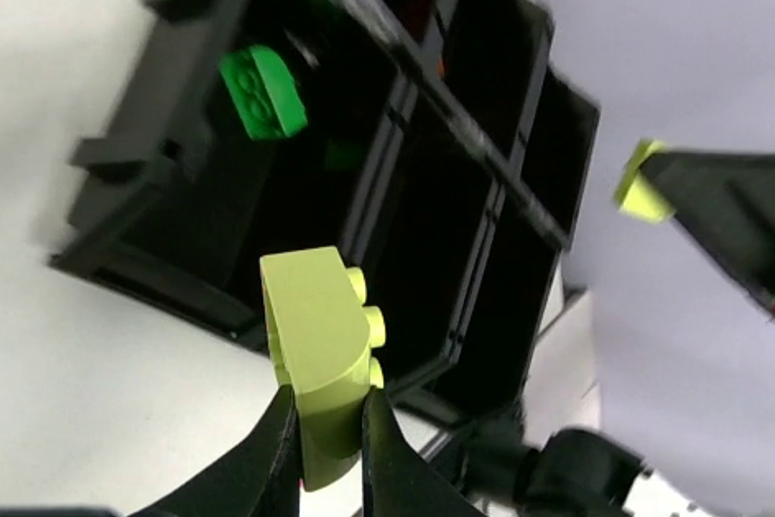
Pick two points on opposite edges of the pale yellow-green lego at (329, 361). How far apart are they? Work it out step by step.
Actual size ~ 5.2 cm
Opposite edges: (313, 249), (346, 472)
Size in pixels = sqrt((346 - 313)**2 + (472 - 249)**2) = 225 px
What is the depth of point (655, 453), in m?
0.82
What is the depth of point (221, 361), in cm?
38.2
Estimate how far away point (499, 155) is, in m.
0.43
